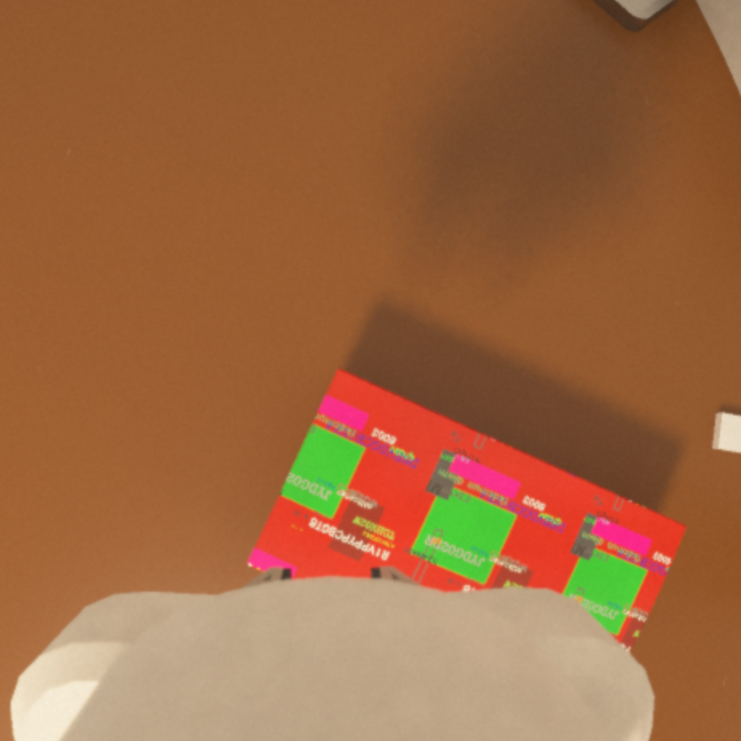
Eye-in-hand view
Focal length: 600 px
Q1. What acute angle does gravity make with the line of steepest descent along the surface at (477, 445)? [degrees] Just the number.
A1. 90

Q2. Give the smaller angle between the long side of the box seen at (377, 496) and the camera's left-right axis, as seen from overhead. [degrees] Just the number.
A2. 24

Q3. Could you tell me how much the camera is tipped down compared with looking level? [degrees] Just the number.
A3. 83

